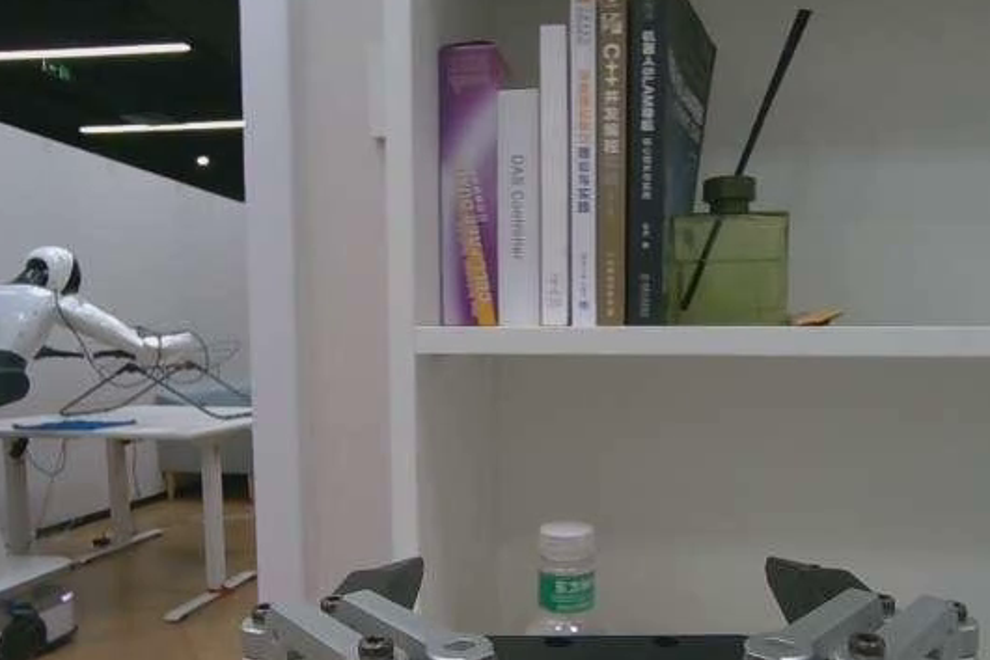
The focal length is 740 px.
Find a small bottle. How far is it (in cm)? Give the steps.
Pixel: (565, 541)
Edges: (540, 577), (594, 582)
Span in pixels = sqrt((594 - 540)^2 + (582 - 577)^2) = 54 px
Actual span ≈ 3.8 cm
Depth = focal length * actual span / span in pixels = 740 * 3.8 / 54 = 52.1 cm
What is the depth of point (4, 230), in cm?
360.4
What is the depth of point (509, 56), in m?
0.688
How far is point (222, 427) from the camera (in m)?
2.991
